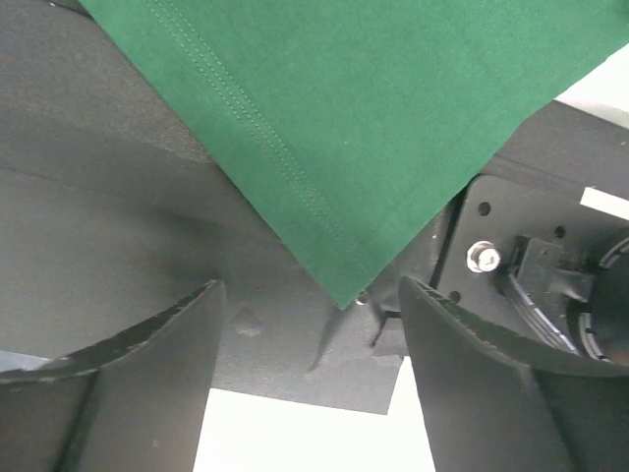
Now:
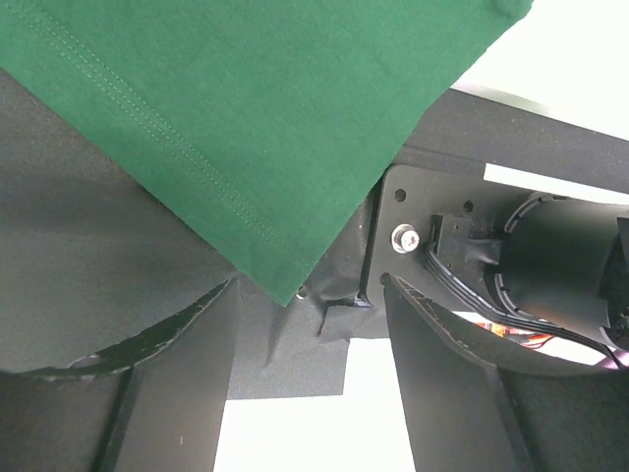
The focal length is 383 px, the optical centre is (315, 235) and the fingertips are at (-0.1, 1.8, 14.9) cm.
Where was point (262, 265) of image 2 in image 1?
[325, 261]
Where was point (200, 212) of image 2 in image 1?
[269, 197]
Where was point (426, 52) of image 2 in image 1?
[535, 55]
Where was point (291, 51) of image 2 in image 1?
[387, 40]
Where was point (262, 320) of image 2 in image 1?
[316, 320]
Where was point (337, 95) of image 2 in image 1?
[429, 93]
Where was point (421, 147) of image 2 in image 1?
[513, 160]
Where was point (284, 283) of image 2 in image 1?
[345, 285]
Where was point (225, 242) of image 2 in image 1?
[290, 232]
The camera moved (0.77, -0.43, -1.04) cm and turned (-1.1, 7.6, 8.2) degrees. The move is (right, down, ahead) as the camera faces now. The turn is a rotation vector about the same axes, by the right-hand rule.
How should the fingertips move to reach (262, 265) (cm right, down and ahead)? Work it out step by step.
Same point in image 1: (325, 261)
Lens distortion: small
Corrected for the turn = (325, 261) rotated by (1.1, -7.6, -8.2) degrees = (277, 256)
Disparity in x = 277 - 262 = 15 px
Pixels from centre = 277 - 315 = -38 px
Depth = (focal length * move right - pixels from centre * move ahead) / disparity = (383 * 0.77 - (-38) * (-1.04)) / 15 = (294.91 - 39.52) / 15 = 255.39 / 15 = 17.0 cm
Right of the camera = (x - centre x) * depth / focal length = (262 - 315) * 17.0 / 383 = -2.4 cm
Down from the camera = (y - centre y) * depth / focal length = (265 - 235) * 17.0 / 383 = 1.3 cm
From the fingertips = (right, down, depth) - fingertips = (-2.4, 1.3, 17.0) - (-0.1, 1.8, 14.9) = (-2.3, -0.5, 2.1) cm
Between the fingers? no
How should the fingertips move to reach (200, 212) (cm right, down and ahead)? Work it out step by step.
Same point in image 1: (269, 197)
Lens distortion: small
Corrected for the turn = (269, 197) rotated by (1.1, -7.6, -8.2) degrees = (211, 199)
Disparity in y = 199 - 212 = -13 px
Pixels from centre = 199 - 235 = -36 px
Depth = (focal length * move down - pixels from centre * move ahead) / disparity = (383 * (-0.43) - (-36) * (-1.04)) / (-13) = (-164.69 - 37.44) / (-13) = -202.13 / (-13) = 15.5 cm
Right of the camera = (x - centre x) * depth / focal length = (200 - 315) * 15.5 / 383 = -4.7 cm
Down from the camera = (y - centre y) * depth / focal length = (212 - 235) * 15.5 / 383 = -0.9 cm
From the fingertips = (right, down, depth) - fingertips = (-4.7, -0.9, 15.5) - (-0.1, 1.8, 14.9) = (-4.6, -2.7, 0.6) cm
Between the fingers? no
